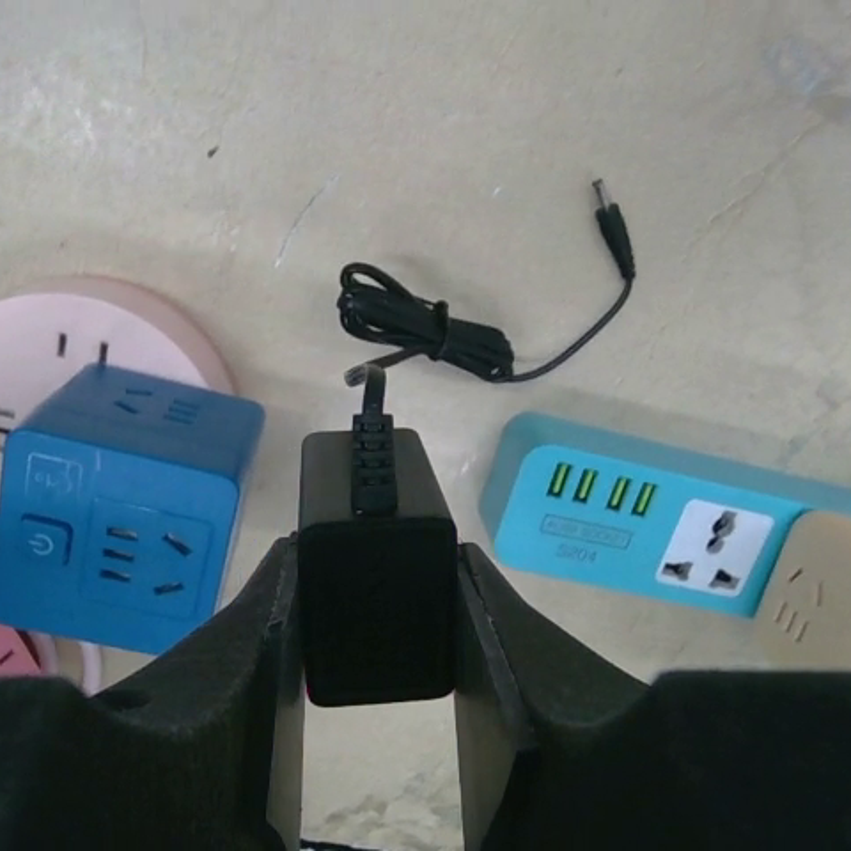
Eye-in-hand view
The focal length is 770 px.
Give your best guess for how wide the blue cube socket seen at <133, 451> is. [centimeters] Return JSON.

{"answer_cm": 5.9}

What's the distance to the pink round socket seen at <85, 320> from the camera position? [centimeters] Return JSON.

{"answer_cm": 23.7}

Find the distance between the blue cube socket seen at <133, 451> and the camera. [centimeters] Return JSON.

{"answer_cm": 19.2}

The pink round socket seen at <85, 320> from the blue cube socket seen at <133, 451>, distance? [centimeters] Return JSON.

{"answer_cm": 6.7}

